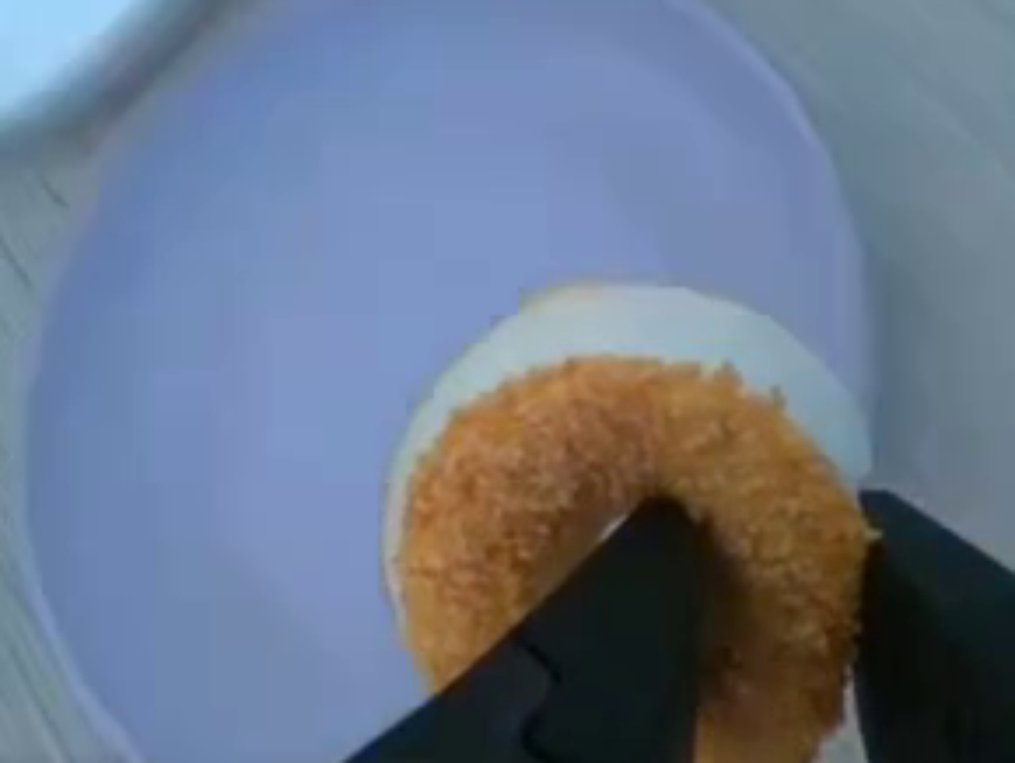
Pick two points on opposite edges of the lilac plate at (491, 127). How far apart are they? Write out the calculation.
True span ≈ 19.4 cm
Edges: (33, 564), (770, 73)
Apparent span = sqrt((770 - 33)^2 + (564 - 73)^2) = 886 px
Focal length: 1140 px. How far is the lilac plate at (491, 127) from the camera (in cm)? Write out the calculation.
Depth = focal length * true span / apparent span = 1140 * 19.4 / 886 = 25.0 cm
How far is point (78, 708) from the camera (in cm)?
27.0
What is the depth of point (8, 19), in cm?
32.8
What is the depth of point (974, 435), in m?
0.228
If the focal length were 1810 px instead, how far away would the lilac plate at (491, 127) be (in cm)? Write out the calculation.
Depth = focal length * true span / apparent span = 1810 * 19.4 / 886 = 39.6 cm
